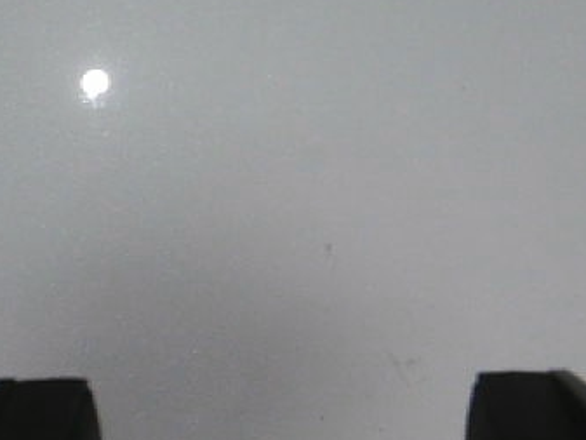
For this image, determine the depth of the spot at pixel 430,240. Reply in plain English. 397 millimetres from the camera.
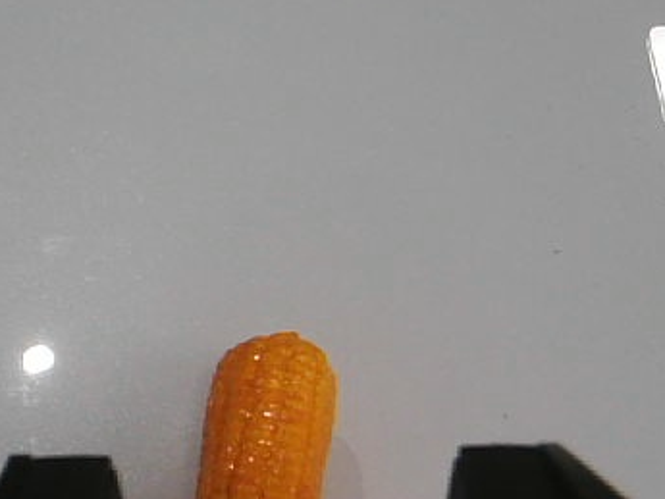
For this image, determine the depth of the spot at pixel 440,345. Reply in plain English. 384 millimetres from the camera.
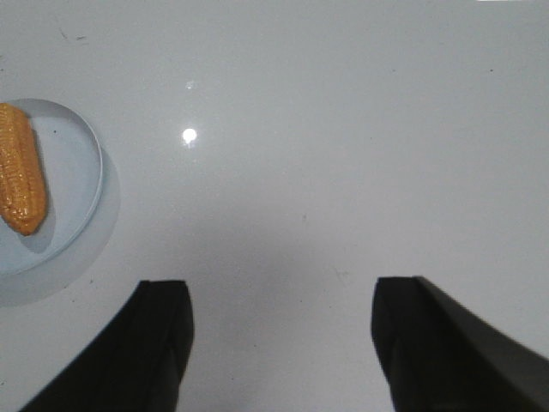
For this image, determine the depth of the spot at pixel 147,96. Reply in plain English. 454 millimetres from the camera.
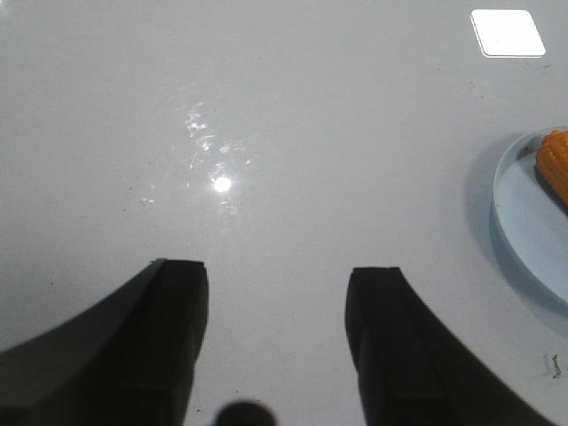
For this image, determine the depth of the spot at pixel 120,351. Reply in plain English. 81 millimetres from the camera.
